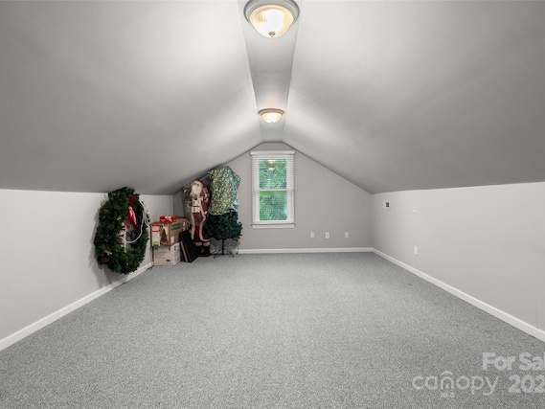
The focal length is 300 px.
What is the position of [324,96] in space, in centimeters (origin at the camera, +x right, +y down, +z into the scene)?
(51, -106, 295)

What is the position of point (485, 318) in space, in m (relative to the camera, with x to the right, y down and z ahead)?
(1.89, 1.01, 2.66)

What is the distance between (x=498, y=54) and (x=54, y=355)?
127 inches

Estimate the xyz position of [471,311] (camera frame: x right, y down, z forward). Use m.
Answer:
(1.88, 1.01, 2.83)

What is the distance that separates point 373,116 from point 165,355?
103 inches

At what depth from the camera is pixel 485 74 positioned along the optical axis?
1.56 meters

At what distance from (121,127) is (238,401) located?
222 cm

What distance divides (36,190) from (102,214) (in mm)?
832

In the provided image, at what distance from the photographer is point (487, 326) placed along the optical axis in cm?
250

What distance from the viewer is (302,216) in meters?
6.30

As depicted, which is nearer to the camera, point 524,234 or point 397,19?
point 397,19

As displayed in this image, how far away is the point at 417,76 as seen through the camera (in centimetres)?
190

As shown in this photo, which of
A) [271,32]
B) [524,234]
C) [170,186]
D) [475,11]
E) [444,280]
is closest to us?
[475,11]

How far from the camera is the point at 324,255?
5.97 meters

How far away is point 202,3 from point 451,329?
2948mm

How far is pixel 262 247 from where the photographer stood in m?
6.31

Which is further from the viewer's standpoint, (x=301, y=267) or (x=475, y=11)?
(x=301, y=267)

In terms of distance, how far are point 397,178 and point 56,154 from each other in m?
3.88

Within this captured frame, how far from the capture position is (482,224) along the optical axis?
2.92m

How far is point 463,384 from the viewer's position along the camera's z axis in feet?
5.65

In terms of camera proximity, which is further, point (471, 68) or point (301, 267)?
point (301, 267)

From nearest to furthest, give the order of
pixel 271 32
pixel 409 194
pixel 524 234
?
pixel 271 32 → pixel 524 234 → pixel 409 194

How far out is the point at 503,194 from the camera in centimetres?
264
